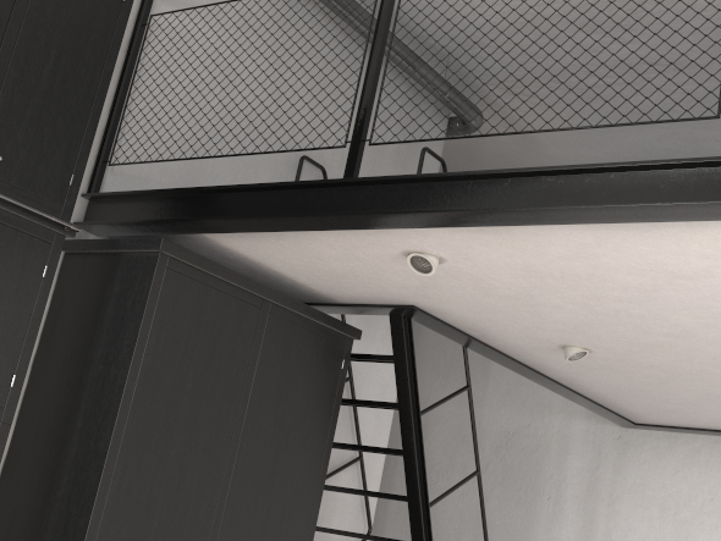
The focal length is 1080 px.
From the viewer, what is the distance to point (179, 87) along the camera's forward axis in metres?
5.38

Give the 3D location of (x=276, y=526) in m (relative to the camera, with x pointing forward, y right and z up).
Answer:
(5.05, -0.38, -1.18)

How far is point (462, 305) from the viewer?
5002 mm

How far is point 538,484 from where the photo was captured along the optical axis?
7739 mm

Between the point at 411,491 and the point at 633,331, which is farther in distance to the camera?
the point at 411,491

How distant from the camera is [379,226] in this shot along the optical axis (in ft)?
13.1

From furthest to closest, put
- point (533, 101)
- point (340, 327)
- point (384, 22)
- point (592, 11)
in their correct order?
point (533, 101) > point (592, 11) > point (340, 327) > point (384, 22)

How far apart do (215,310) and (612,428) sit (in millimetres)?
3795

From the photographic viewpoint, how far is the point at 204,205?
4.49 metres

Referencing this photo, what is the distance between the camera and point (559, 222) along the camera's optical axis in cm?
356

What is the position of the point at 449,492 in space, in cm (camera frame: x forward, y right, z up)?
(572, 47, -117)

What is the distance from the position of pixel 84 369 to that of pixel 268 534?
45.9 inches

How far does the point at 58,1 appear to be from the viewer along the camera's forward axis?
433 cm

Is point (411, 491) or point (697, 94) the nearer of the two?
point (411, 491)

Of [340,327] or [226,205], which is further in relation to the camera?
[340,327]

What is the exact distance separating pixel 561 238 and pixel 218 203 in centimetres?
146

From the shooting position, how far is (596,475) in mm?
7493

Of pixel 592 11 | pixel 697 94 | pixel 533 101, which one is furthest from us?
pixel 533 101

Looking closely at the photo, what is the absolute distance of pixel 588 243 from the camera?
376cm

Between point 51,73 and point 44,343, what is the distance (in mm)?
1163

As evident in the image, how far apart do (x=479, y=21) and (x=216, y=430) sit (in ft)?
10.0

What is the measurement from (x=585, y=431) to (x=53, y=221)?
4560 millimetres

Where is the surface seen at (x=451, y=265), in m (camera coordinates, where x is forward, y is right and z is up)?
(4.38, 0.37, 0.02)
